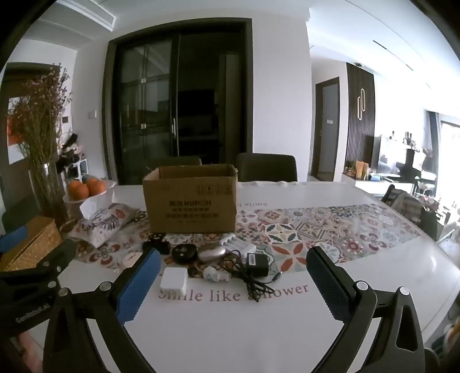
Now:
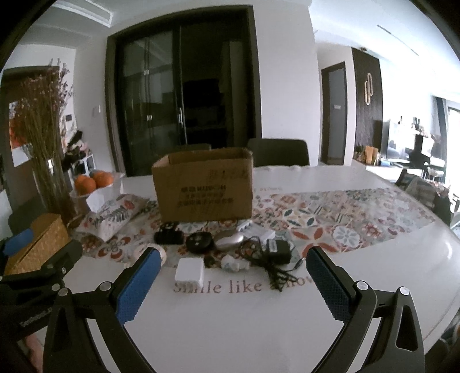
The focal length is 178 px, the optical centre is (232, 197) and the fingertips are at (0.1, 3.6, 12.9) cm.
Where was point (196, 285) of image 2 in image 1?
[179, 293]
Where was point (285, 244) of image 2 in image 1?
[265, 258]
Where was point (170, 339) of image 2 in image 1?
[155, 340]
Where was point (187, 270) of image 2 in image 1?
[172, 279]
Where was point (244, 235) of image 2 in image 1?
[227, 248]
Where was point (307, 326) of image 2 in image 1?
[282, 334]
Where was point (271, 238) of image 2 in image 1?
[251, 252]
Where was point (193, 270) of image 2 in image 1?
[177, 278]
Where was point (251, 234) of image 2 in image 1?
[233, 248]
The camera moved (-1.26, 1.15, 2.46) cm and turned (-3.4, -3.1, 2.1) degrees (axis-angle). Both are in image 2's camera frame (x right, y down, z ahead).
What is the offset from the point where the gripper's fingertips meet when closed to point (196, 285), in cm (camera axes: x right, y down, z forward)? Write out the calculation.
Match in image 1: (179, 293)
Lens distortion: too large to triangulate
Depth ≈ 25.3 cm
Right of the camera ≈ -5.7 cm
Down from the camera ≈ 13.9 cm
From the fingertips = (right, down, depth) - fingertips = (-5.7, 13.9, 25.3) - (0.1, 3.6, 12.9) = (-5.8, 10.3, 12.4) cm
Between the fingers? no
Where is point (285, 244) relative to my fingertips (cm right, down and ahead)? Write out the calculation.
Match in image 1: (265, 258)
Lens distortion: small
Without the rotation = (265, 258) rotated by (3.4, 3.1, -2.1) degrees = (276, 246)
Parallax in x = 276 - 285 = -9 px, too small to triangulate
Depth ≈ 30.6 cm
Right of the camera ≈ 9.7 cm
Down from the camera ≈ 8.5 cm
From the fingertips = (right, down, depth) - fingertips = (9.7, 8.5, 30.6) - (0.1, 3.6, 12.9) = (9.6, 4.9, 17.7) cm
Between the fingers? no
